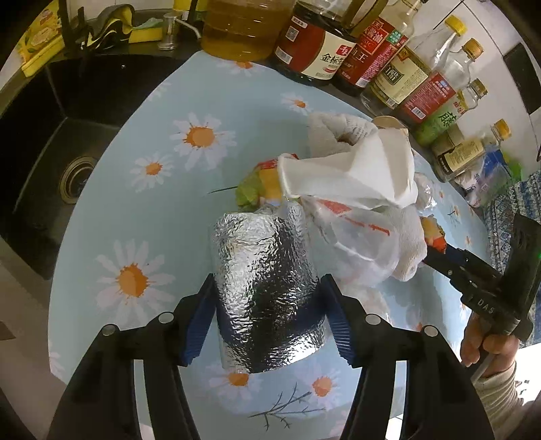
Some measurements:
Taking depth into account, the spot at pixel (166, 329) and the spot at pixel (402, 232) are 17.1 cm apart.
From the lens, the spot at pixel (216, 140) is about 17.6 cm away.
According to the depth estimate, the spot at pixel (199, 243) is 14.6 cm from the camera.
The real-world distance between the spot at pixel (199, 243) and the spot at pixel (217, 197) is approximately 3.9 cm.
